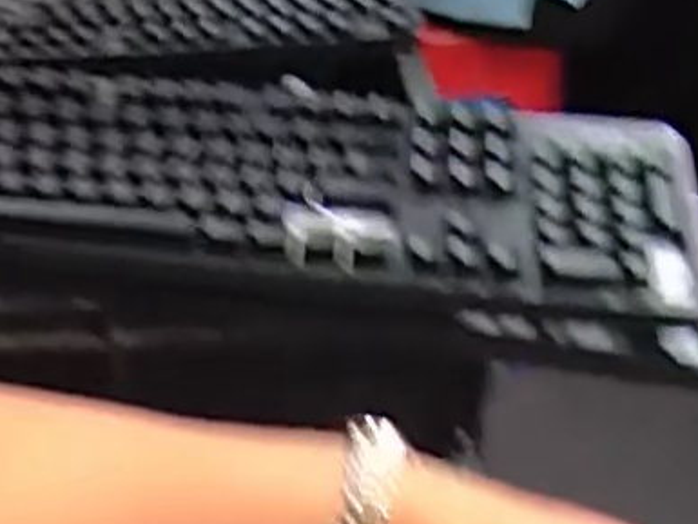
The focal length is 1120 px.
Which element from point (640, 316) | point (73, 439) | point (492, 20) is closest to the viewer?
point (73, 439)

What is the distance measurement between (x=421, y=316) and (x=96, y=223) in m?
0.17

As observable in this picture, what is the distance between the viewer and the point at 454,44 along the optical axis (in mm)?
1234

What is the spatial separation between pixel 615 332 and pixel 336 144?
0.564 ft

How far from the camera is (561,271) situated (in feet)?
1.76

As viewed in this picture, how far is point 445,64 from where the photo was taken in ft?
4.12

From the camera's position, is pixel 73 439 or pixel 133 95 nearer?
pixel 73 439

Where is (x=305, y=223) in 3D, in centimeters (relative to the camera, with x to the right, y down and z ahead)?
(-2.2, -1.9, 55.2)

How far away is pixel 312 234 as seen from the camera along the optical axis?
550 mm

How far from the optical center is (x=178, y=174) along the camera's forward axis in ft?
1.86

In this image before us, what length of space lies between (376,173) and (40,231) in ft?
0.56

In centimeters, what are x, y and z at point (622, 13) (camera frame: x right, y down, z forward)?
(31.7, -28.8, 129.4)

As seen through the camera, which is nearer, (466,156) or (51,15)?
(466,156)

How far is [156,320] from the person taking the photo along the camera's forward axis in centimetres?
59.6

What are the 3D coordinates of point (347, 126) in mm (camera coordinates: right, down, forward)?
(-1, -74, 603)

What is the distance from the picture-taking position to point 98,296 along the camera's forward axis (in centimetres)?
56.8

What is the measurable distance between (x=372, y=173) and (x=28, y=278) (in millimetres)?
184

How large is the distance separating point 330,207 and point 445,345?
0.303 feet

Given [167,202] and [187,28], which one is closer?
[167,202]

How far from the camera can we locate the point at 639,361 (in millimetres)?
543

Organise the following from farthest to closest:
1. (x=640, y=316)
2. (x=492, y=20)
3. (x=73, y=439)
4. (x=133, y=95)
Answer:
(x=492, y=20), (x=133, y=95), (x=640, y=316), (x=73, y=439)

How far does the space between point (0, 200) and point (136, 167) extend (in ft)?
0.23

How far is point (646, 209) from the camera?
1.860 ft
